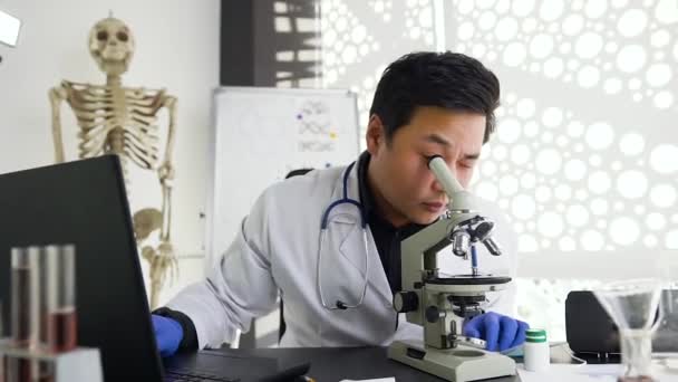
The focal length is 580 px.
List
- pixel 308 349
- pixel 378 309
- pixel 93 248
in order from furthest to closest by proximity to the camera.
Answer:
pixel 378 309 > pixel 308 349 > pixel 93 248

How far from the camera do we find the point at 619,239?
260 cm

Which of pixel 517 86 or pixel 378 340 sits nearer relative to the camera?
pixel 378 340

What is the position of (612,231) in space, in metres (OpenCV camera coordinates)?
(1.24, 0.18, 2.61)

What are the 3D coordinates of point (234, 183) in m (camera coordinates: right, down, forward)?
(-0.52, -0.04, 2.86)

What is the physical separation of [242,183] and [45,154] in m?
0.98

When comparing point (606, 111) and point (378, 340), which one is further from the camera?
point (606, 111)

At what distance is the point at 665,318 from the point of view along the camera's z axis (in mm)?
1120

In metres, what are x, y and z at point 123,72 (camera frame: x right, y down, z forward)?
(-1.05, -0.58, 2.80)

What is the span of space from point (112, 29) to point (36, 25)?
424 millimetres

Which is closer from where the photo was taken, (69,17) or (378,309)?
(378,309)

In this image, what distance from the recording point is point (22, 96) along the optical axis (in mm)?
2779

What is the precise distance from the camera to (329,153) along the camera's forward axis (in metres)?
2.93

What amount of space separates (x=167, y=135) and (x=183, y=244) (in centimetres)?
63

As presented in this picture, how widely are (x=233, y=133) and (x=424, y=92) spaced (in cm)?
169

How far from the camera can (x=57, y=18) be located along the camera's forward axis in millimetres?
2922

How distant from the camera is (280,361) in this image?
1143 millimetres

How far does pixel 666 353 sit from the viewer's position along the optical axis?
3.62ft

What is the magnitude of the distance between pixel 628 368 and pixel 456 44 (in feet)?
8.75

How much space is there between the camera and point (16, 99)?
9.04ft

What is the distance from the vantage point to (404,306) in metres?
1.12

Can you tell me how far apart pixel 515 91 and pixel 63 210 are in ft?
8.38

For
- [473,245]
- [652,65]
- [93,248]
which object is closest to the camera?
[93,248]
